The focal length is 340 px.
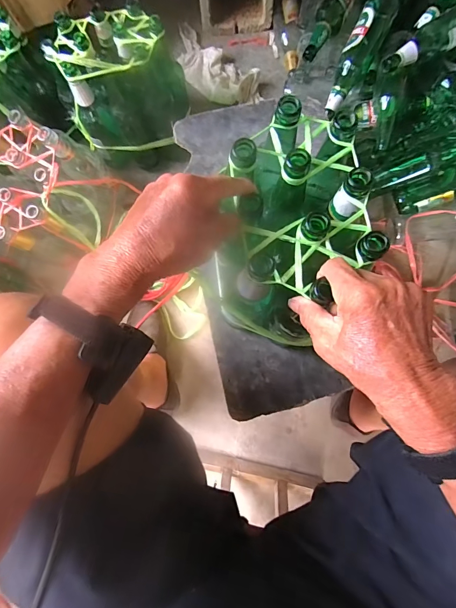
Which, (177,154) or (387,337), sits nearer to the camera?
(387,337)

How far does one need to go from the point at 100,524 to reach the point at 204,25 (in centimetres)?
110.8

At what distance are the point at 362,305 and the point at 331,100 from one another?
683 mm

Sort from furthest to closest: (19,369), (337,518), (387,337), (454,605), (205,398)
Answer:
(205,398), (337,518), (454,605), (387,337), (19,369)

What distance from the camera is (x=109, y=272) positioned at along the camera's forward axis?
26.7 centimetres

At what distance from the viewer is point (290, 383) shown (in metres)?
0.569

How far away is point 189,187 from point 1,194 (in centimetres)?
50.1

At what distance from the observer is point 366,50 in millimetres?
746

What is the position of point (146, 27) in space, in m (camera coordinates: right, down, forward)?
(-0.159, -0.537, 0.659)

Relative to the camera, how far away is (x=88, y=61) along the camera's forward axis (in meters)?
0.635

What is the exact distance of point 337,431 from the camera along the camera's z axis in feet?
2.496

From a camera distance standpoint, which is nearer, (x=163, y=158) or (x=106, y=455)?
(x=106, y=455)

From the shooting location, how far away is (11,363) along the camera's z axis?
0.773 feet

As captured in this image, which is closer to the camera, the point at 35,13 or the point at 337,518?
the point at 337,518

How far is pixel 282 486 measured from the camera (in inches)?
27.71

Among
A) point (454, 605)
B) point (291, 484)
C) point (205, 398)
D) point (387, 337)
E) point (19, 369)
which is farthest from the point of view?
point (205, 398)

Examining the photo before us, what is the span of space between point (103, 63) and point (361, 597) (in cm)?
86.5

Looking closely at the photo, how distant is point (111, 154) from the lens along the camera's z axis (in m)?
0.823

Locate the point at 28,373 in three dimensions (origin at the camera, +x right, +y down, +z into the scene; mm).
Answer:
(-134, 47, 232)

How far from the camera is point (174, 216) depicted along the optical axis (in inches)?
11.01

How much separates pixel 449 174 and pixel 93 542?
0.940 metres

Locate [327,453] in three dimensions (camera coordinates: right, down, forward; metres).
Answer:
(0.219, 0.327, 0.761)

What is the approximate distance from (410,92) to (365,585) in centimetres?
93.9
